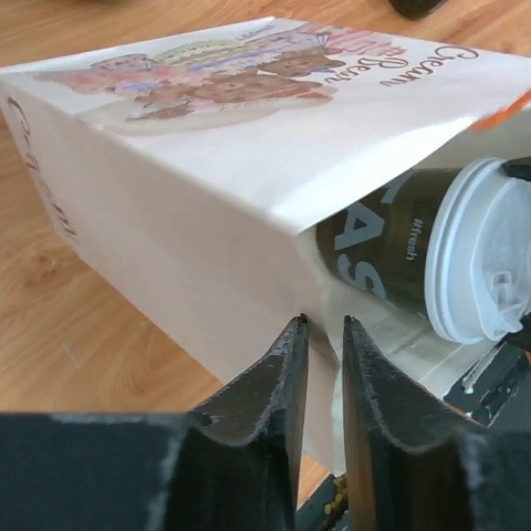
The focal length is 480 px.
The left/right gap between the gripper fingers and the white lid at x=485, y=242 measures 3 inches right.
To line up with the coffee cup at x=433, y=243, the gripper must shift right.
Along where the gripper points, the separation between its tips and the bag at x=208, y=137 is 3 inches.
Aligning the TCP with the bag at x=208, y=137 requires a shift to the left.
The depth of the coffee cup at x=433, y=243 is 8 inches.
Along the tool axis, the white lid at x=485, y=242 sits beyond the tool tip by 2 inches.
